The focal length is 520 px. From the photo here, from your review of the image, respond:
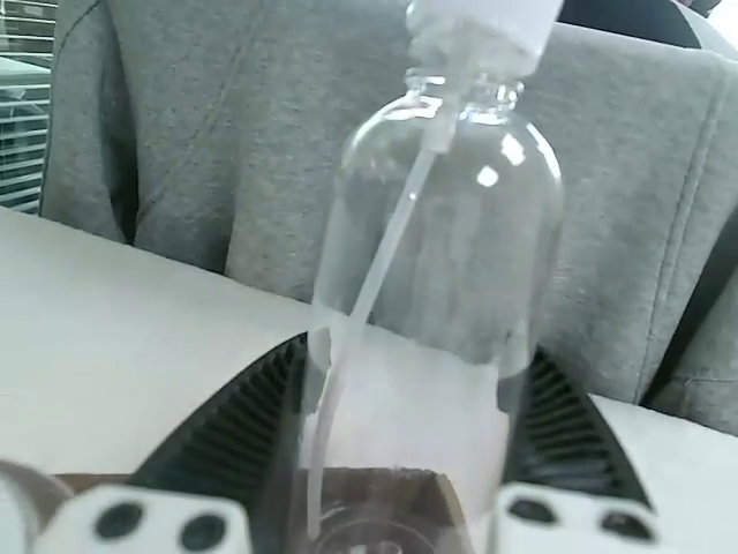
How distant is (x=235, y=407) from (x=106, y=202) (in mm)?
343

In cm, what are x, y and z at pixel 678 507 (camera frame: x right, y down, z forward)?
(14.3, 10.9, 24.7)

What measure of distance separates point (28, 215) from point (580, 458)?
433 mm

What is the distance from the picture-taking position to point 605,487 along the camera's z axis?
8.1 centimetres

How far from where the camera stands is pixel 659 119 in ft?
0.78

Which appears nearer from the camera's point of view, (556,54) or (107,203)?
(556,54)

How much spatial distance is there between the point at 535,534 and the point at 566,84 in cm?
22.4

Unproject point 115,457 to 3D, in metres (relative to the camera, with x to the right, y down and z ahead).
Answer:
(-0.106, 0.073, 0.210)

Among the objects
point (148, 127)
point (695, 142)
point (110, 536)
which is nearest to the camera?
point (110, 536)

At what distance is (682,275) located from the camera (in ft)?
0.86

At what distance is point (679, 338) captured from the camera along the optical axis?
28.7 cm

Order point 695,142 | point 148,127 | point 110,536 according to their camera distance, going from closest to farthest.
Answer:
1. point 110,536
2. point 695,142
3. point 148,127

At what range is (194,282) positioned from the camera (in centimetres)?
35.1

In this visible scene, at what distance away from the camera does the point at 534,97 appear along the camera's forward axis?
0.25 metres

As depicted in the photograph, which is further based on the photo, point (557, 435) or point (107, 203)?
point (107, 203)

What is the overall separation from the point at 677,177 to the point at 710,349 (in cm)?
9.6

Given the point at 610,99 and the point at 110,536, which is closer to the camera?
the point at 110,536

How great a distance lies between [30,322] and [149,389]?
85mm

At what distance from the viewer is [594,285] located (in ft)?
0.90

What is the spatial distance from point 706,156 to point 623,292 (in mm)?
75

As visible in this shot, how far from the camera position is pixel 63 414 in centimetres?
22.4

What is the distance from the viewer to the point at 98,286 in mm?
323

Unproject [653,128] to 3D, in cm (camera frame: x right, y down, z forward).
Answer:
(12.6, -6.8, 24.0)
